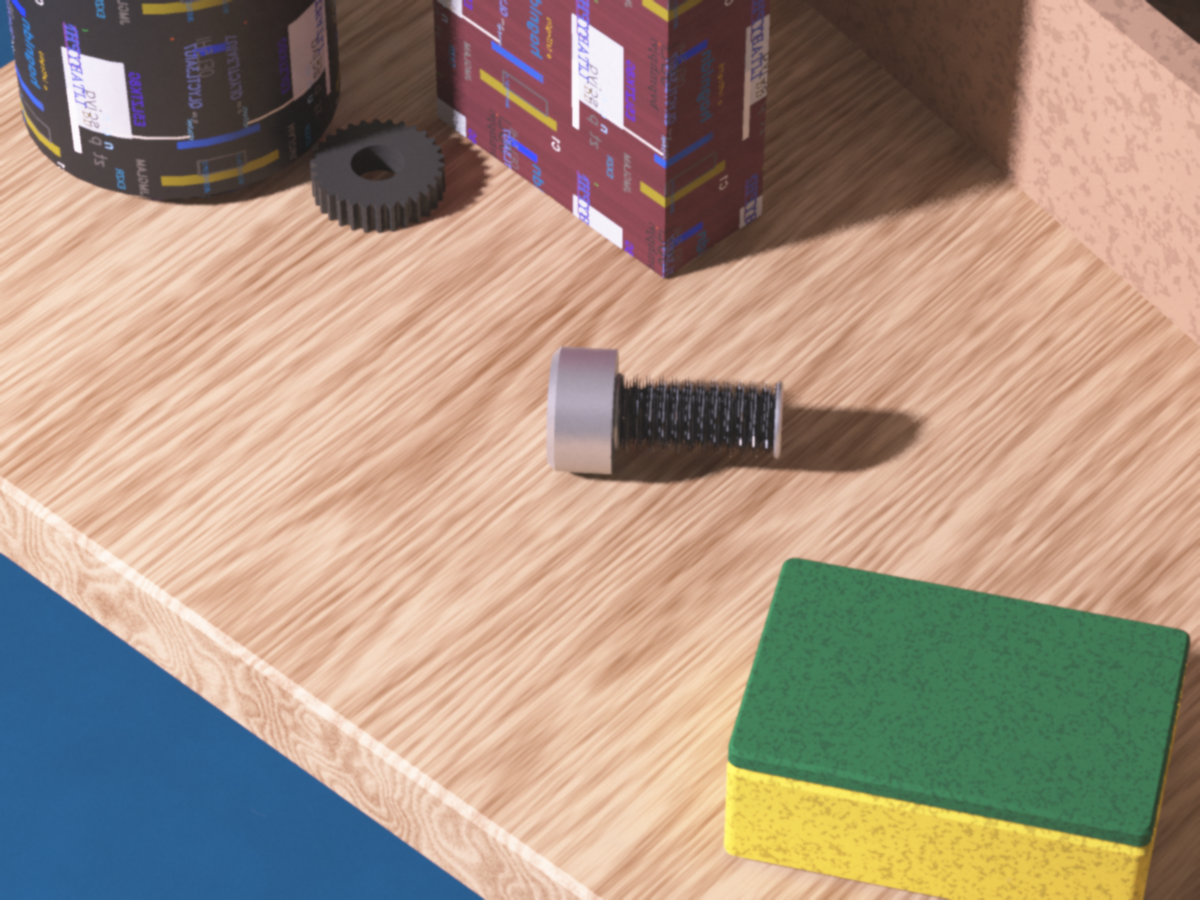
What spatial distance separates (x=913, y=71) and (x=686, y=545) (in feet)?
0.595

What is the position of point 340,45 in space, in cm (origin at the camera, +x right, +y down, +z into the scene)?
(-7.2, -11.3, 106.6)

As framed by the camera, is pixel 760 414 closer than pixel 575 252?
Yes

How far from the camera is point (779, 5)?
107.8 centimetres

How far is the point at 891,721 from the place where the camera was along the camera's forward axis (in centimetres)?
84.5

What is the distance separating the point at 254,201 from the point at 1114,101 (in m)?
0.230

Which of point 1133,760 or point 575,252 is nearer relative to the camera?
point 1133,760

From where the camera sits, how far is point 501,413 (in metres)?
0.966

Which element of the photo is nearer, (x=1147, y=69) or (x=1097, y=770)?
(x=1097, y=770)

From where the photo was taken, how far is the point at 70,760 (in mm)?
2067

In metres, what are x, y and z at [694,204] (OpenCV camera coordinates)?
(0.024, -0.064, 0.990)

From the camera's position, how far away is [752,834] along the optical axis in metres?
0.857

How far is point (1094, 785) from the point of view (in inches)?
32.78

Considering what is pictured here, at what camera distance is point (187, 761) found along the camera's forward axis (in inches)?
81.35

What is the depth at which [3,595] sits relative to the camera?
7.055 ft

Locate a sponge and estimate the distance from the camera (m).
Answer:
(952, 739), 0.842 m

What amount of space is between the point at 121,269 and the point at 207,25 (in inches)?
2.83

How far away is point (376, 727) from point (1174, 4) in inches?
11.55
